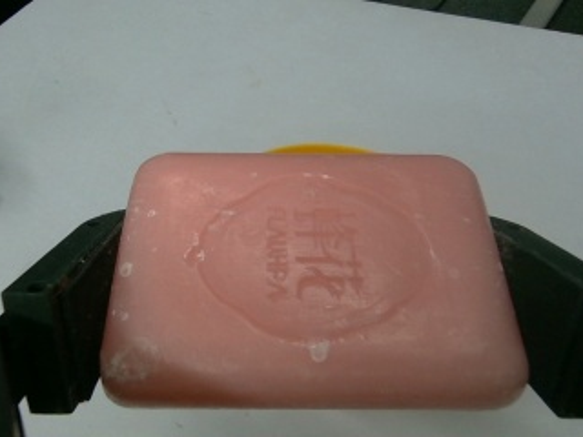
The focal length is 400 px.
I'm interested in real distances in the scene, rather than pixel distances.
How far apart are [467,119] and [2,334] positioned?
269 millimetres

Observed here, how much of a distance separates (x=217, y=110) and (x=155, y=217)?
0.798 ft

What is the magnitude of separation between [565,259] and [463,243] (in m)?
0.02

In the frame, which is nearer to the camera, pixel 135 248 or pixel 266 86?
pixel 135 248

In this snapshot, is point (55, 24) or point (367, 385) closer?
point (367, 385)

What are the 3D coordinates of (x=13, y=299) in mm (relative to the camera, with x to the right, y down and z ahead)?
(-44, 13, 59)

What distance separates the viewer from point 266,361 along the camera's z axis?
6.7cm

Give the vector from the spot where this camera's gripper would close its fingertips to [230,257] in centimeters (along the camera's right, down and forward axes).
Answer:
(-1.2, 0.1, -3.8)

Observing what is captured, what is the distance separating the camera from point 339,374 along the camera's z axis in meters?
0.07

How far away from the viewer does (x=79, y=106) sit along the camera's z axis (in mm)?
339

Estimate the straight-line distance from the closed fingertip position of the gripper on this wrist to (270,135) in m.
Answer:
0.18

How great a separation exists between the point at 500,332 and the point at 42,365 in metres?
0.08

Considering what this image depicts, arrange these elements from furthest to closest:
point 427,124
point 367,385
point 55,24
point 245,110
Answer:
point 55,24 > point 245,110 > point 427,124 > point 367,385

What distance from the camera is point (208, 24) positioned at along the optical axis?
371 mm

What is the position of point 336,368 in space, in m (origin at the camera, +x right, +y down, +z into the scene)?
(0.007, 0.025, 0.067)

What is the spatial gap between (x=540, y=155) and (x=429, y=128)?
64 millimetres

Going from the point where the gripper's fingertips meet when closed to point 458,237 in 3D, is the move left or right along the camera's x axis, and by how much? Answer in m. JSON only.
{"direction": "right", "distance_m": 0.032}

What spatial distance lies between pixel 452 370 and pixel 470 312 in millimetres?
11

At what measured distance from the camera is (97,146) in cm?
30.7

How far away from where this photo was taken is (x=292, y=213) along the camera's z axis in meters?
0.08

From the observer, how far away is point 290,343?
0.07 meters

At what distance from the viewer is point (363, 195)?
0.08 metres

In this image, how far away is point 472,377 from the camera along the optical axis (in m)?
0.07

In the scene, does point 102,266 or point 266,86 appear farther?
point 266,86

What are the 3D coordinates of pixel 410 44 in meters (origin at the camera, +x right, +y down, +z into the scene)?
(0.090, -0.133, 0.308)

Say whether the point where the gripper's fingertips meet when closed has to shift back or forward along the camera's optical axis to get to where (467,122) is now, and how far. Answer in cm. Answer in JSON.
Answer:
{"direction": "forward", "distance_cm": 14.7}

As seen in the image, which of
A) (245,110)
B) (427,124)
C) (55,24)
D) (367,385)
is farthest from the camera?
(55,24)
